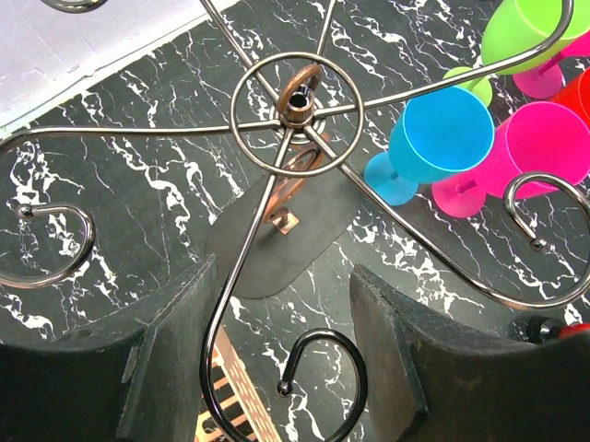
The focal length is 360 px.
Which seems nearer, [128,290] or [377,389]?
[377,389]

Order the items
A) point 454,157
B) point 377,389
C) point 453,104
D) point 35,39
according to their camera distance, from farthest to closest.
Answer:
point 35,39 > point 454,157 > point 453,104 > point 377,389

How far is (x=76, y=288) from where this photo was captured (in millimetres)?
440

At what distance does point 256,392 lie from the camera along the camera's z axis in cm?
42.5

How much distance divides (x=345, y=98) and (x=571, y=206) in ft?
1.129

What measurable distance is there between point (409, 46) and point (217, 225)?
0.378 meters

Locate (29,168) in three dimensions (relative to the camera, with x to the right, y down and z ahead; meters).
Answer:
(-0.337, -0.072, 0.464)

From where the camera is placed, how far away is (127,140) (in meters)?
0.477

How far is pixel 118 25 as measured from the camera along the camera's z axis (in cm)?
47.2

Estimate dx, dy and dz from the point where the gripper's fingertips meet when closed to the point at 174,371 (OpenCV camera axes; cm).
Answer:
(-2.6, 1.8, -6.1)

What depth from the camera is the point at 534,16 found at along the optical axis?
1.313ft

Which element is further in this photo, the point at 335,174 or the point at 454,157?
the point at 335,174

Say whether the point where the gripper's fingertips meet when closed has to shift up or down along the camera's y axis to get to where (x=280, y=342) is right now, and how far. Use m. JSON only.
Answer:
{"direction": "down", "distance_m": 0.126}

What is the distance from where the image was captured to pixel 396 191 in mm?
478

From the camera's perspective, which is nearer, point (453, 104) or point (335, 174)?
point (453, 104)

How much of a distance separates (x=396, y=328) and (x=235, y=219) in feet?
1.293

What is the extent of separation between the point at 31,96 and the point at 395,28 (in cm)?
51.4

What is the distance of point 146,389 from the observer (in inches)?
2.79

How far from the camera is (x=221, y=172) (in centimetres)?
47.5

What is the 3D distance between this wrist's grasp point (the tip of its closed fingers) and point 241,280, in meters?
0.306

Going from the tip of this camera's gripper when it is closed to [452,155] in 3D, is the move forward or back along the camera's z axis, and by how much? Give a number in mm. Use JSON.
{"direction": "forward", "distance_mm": 226}

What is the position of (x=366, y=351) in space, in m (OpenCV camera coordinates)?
(0.024, 0.040, 0.112)

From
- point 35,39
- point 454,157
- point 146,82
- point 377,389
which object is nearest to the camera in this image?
point 377,389

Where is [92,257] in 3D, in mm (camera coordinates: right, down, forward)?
(-244, 42, 447)

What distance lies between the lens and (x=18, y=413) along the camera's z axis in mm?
43

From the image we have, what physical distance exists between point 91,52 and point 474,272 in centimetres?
58.6

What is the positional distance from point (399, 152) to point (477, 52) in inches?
12.21
